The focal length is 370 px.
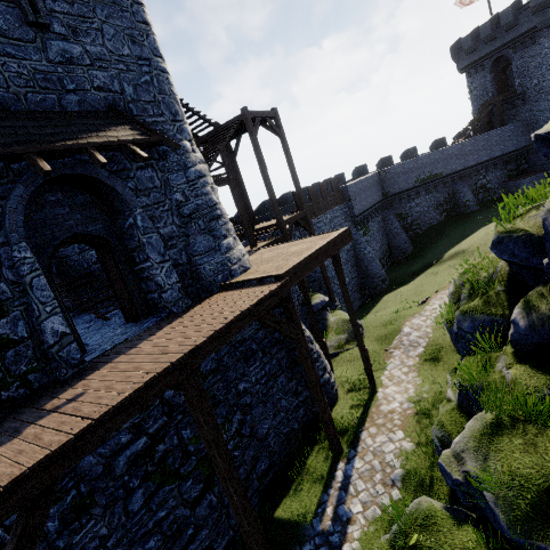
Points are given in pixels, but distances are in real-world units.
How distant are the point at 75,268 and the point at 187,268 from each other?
7.37 m

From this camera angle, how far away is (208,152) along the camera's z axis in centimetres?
1786

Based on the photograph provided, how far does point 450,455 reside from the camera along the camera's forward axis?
6911 millimetres

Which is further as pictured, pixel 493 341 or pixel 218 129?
pixel 218 129

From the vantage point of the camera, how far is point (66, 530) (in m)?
6.61

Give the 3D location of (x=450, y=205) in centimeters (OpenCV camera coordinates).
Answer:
(1783, -703, 3862)

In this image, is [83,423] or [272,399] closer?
[83,423]

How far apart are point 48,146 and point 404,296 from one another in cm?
2335

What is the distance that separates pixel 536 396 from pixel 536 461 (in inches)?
58.9

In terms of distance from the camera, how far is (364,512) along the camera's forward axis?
29.5 feet

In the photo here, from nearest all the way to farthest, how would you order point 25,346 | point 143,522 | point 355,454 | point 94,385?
point 94,385 < point 25,346 < point 143,522 < point 355,454

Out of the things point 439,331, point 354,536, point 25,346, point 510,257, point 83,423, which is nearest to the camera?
point 83,423

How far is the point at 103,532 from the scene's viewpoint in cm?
705

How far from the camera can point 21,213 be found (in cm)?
735

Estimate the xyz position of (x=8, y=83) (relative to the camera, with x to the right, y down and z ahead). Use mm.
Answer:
(-5711, -4080, 7623)

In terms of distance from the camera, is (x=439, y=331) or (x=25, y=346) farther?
(x=439, y=331)

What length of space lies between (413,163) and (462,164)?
210 inches

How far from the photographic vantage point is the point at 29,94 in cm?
793

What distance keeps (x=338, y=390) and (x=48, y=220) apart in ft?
37.4

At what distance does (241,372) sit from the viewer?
438 inches

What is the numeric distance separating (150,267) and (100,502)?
5644 mm

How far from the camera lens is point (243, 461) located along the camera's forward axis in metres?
10.3

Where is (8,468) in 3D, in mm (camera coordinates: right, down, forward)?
(-3506, 2542, 4555)
